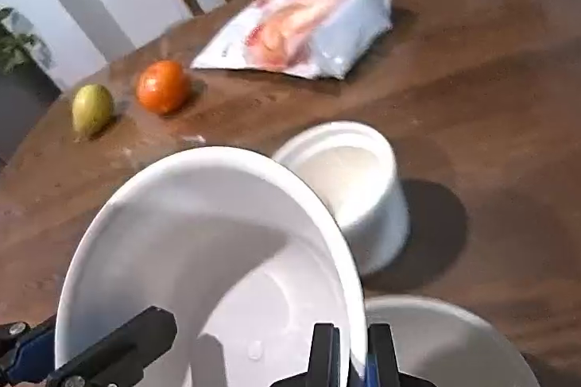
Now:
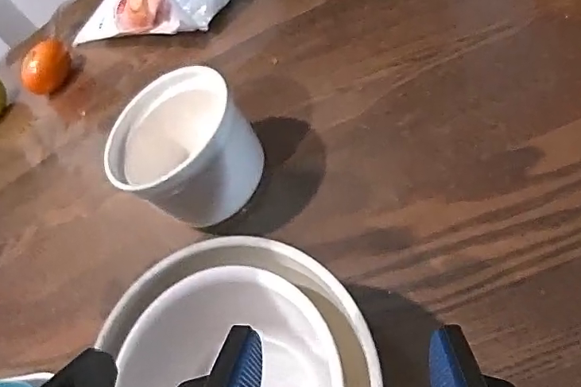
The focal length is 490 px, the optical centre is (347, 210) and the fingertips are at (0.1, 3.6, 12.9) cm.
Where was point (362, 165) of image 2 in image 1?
[502, 238]
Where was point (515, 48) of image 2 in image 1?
out of view
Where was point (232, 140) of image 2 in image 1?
[392, 200]
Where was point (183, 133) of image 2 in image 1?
[343, 186]
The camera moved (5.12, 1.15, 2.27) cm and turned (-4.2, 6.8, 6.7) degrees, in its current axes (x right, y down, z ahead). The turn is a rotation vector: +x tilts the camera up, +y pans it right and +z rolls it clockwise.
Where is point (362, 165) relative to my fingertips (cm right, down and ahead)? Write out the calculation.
In image 1: (502, 238)
Lens distortion: too large to triangulate
Depth by eye ~ 27.3 cm
Right of the camera = (x - centre x) * depth / focal length = (362 - 347) * 27.3 / 490 = 0.8 cm
Down from the camera = (y - centre y) * depth / focal length = (165 - 210) * 27.3 / 490 = -2.5 cm
Offset = (right, down, depth) - fingertips = (0.8, -2.5, 27.3) - (0.1, 3.6, 12.9) = (0.7, -6.1, 14.4) cm
Would the fingertips close on that exact spot? no
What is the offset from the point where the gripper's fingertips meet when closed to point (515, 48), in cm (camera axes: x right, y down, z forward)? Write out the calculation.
In image 1: out of view, so can't triangulate
Depth by eye ~ 27.8 cm
Right of the camera ~ 10.4 cm
Down from the camera ~ -10.0 cm
Offset = (right, down, depth) - fingertips = (10.4, -10.0, 27.8) - (0.1, 3.6, 12.9) = (10.3, -13.6, 14.9) cm
Would the fingertips close on that exact spot? no
